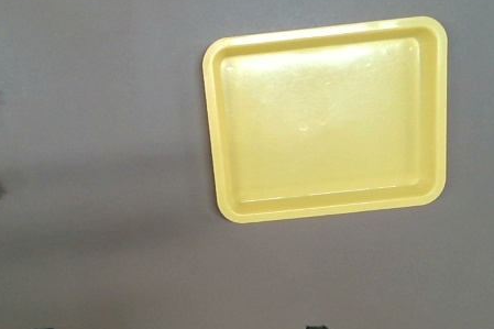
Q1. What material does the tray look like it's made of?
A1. It looks like smooth, shiny plastic.

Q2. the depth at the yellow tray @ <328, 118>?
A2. 62.1 cm.

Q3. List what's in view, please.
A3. Yellow tray, grey surface, dark bits at the edges

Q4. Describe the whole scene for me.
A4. An empty yellow rectangular tray with rounded corners sits on a plain grey surface, toward the upper right. Light reflects off the inside of the tray, and faint shadows fall across the surface to its left. Small dark shapes poke in at the left and bottom edges of the frame.

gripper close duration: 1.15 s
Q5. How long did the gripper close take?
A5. 1.15 s

